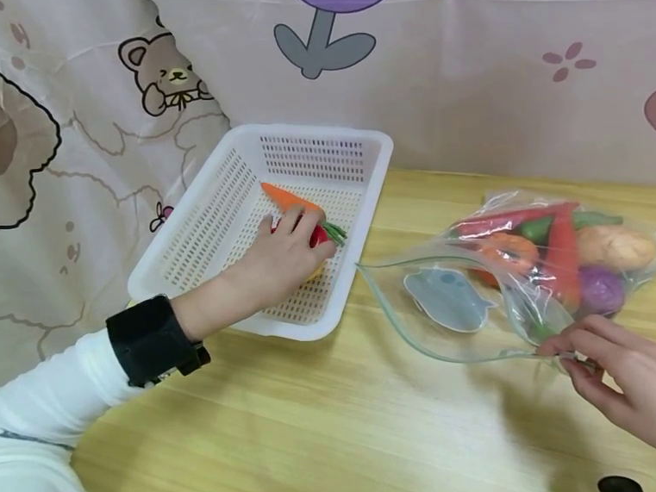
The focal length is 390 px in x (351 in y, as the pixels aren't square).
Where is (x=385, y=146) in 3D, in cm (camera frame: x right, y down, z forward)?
(7.9, -15.4, 54.2)

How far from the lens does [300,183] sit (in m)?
0.663

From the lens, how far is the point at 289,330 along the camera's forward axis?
416 millimetres

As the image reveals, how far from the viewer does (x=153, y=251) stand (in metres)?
0.502

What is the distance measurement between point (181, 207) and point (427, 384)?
399mm

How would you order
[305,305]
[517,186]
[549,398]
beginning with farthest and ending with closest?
[517,186]
[305,305]
[549,398]

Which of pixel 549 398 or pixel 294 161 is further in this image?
pixel 294 161

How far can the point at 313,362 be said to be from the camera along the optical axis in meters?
0.489

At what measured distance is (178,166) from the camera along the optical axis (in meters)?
0.652

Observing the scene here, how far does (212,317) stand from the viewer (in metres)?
0.320

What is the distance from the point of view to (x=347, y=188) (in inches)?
24.88

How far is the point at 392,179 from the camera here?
65.4 cm

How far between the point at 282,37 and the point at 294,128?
6.57 inches

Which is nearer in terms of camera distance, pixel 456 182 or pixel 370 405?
pixel 370 405

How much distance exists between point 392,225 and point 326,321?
22.7 cm

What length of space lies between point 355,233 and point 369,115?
0.652 ft

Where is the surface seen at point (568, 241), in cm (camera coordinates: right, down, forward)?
(27.8, -0.7, 46.1)

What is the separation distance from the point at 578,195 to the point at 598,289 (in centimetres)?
19.2

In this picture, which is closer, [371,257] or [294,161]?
[371,257]

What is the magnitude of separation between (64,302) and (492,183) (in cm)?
61.4

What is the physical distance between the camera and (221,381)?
48.6 cm

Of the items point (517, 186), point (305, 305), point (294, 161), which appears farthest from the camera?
point (294, 161)

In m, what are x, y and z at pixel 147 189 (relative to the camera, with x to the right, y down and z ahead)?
(-0.278, -0.097, 0.601)
